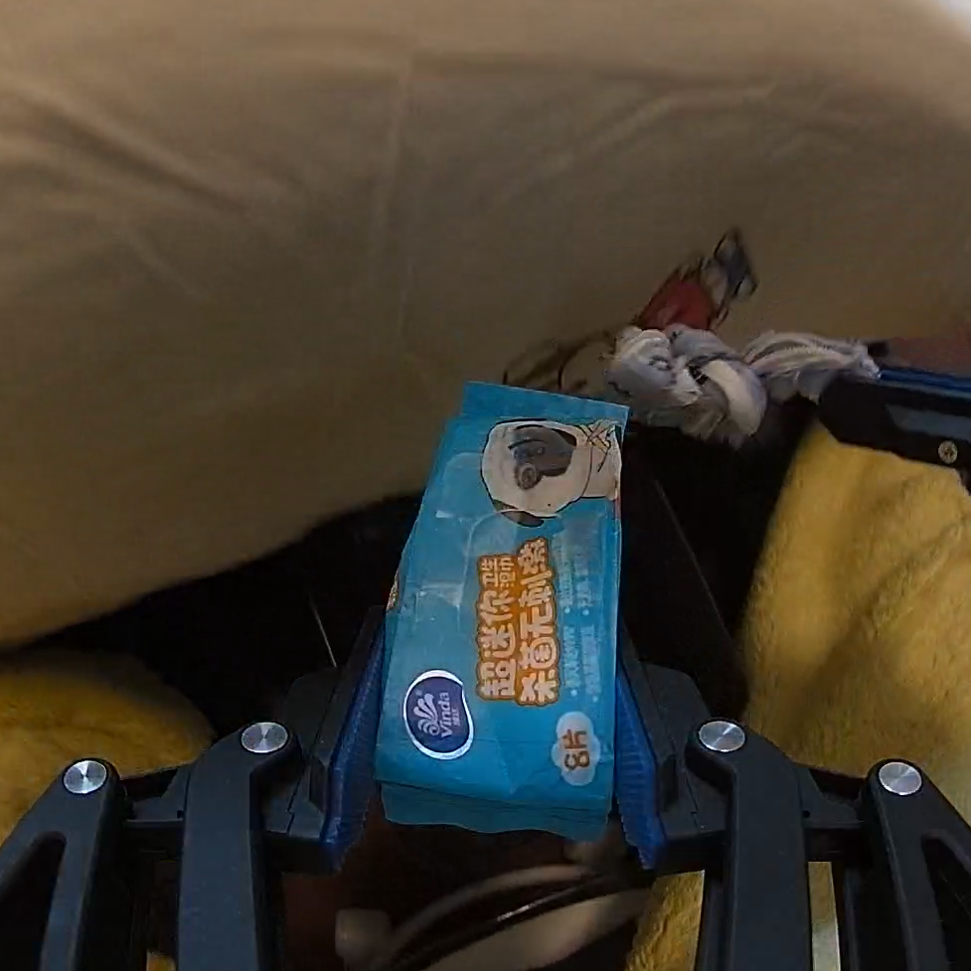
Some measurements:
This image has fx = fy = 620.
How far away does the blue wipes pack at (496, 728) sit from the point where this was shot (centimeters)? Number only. 9.3
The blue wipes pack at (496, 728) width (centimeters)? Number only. 4.0
